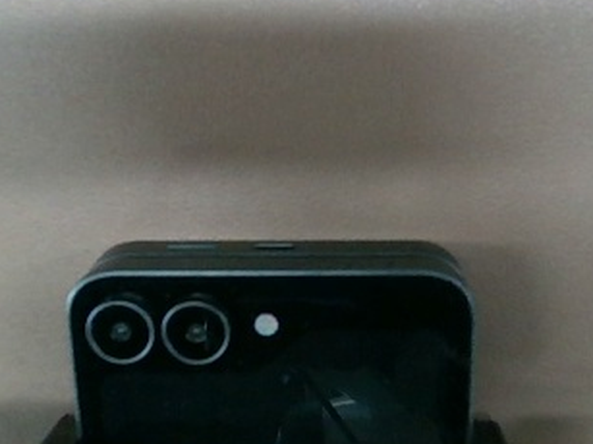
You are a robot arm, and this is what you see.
### how far between the squarish black folded phone near x=273, y=437 and the spot at pixel x=555, y=190
In centimetres, please.
Around 6.7 cm

### The spot at pixel x=33, y=18 closer than 6.5 cm to the lens? Return a boolean.
False

### Depth of the squarish black folded phone near x=273, y=437 from the viewer? In centimetres, please.
Around 13.6 cm

### How far into the scene is the spot at pixel x=449, y=240, counting from the camera? In centimetres, please.
Around 13.8 cm

### The spot at pixel x=568, y=213 is how far from the camera? In centimetres, please.
Around 13.5 cm

### Kindly provide the distance between the spot at pixel x=568, y=213 and the spot at pixel x=58, y=209. In centimetres, please.
Around 9.4 cm

### For this image, determine the depth of the spot at pixel x=58, y=209. In centimetres, please.
Around 14.0 cm

